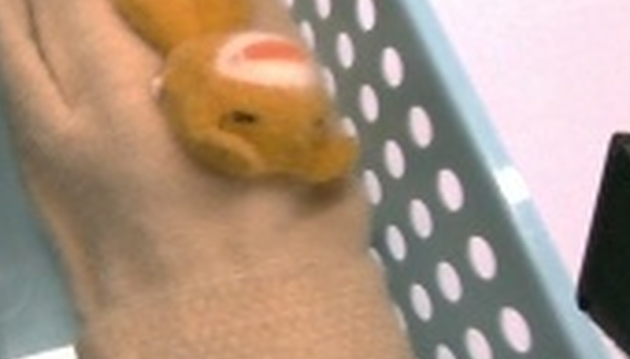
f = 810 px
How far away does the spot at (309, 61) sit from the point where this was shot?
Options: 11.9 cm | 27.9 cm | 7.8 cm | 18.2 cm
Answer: 18.2 cm
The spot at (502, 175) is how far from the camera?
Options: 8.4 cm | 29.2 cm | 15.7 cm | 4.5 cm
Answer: 15.7 cm
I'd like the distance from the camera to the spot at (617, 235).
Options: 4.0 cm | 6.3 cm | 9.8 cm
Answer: 9.8 cm
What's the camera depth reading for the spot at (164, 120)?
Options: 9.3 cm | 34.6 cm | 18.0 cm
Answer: 18.0 cm
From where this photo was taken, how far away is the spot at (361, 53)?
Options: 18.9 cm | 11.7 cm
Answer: 18.9 cm
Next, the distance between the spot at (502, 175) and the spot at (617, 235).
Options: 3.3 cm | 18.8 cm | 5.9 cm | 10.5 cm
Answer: 5.9 cm
